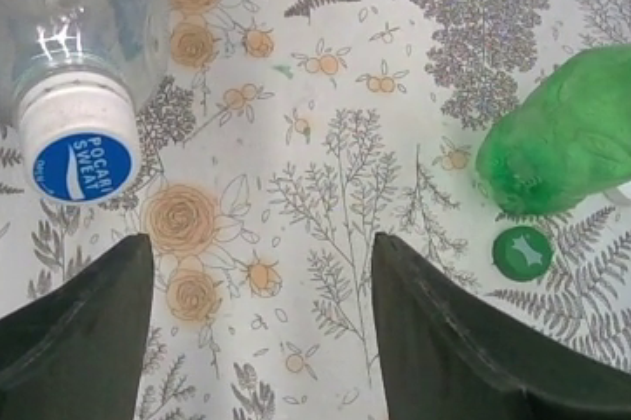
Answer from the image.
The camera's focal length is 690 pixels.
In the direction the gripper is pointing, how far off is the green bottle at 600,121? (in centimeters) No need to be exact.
~11 cm.
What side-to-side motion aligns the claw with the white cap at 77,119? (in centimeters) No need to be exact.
5 cm to the left.
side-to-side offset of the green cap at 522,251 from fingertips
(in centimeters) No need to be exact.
14 cm to the right.
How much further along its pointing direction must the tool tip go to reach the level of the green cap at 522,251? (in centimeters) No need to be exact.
~12 cm.
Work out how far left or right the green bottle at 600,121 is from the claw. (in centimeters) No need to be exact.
14 cm to the right.
